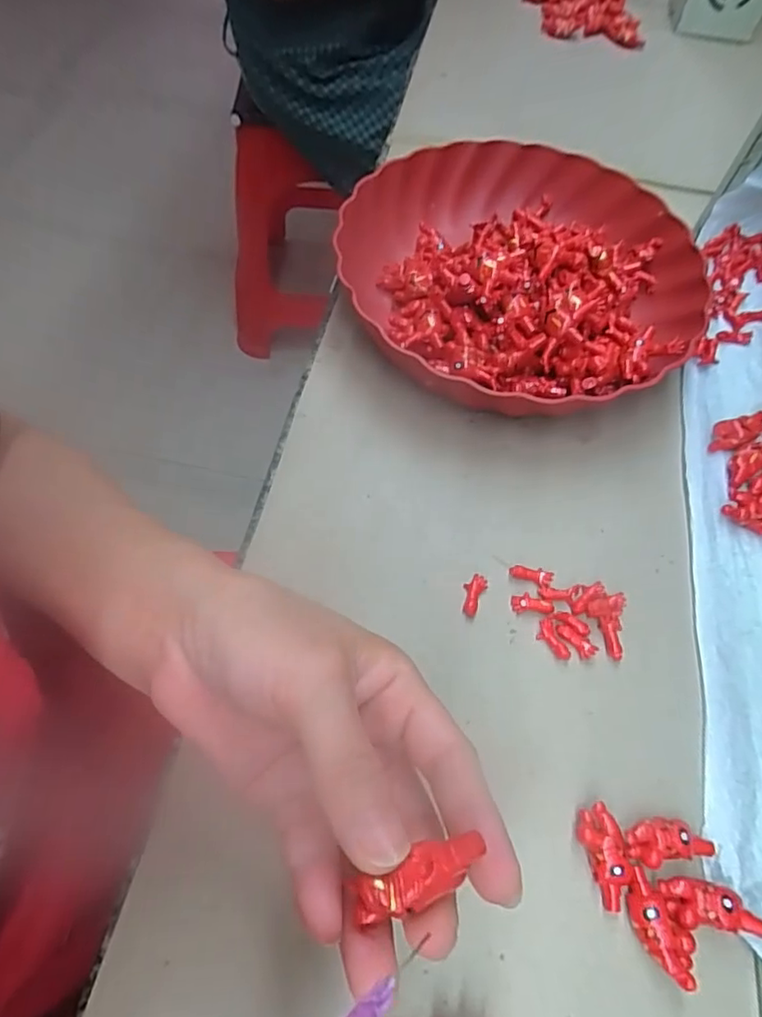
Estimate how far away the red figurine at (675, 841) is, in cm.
26.4
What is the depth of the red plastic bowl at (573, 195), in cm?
40.2
